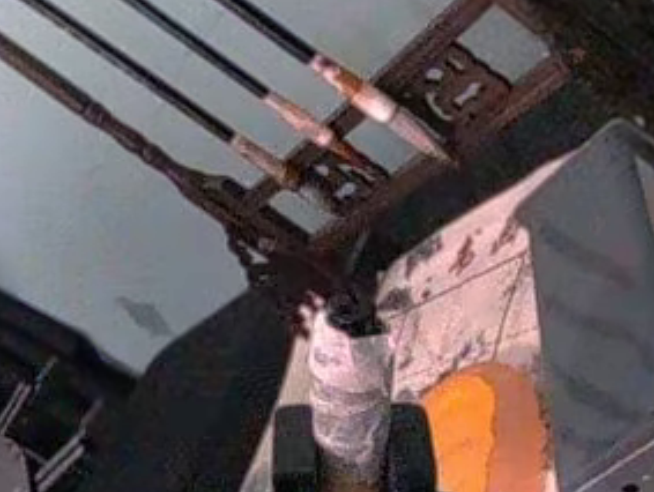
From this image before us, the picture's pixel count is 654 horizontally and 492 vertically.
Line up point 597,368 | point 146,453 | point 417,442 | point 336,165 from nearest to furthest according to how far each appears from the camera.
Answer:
point 417,442, point 597,368, point 336,165, point 146,453

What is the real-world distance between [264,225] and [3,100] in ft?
1.188

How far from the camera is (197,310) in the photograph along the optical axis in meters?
0.953

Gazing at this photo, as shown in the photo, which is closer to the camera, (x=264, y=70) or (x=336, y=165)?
(x=336, y=165)

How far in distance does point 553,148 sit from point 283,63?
0.216 meters

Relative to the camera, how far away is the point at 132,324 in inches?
40.86

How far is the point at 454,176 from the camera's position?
21.79 inches

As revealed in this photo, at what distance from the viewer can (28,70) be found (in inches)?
19.56

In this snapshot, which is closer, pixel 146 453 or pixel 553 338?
pixel 553 338

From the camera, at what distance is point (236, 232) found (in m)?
0.527

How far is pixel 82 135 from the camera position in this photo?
768 millimetres

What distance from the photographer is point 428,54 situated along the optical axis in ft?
1.295

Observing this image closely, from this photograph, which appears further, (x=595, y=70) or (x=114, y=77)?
(x=114, y=77)

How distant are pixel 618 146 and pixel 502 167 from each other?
22.2cm

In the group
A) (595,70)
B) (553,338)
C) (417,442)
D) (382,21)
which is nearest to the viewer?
(417,442)

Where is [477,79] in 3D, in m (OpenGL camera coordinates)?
(0.066, 0.074, -0.399)

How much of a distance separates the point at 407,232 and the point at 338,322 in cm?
43.5

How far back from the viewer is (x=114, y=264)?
936mm

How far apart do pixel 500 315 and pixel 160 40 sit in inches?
13.18

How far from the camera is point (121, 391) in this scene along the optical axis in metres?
1.132

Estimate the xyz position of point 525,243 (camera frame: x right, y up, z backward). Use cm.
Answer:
(9.5, 0.2, -44.0)

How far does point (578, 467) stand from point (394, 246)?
0.370 metres

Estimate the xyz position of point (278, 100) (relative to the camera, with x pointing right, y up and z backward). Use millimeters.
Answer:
(-24, 71, -439)
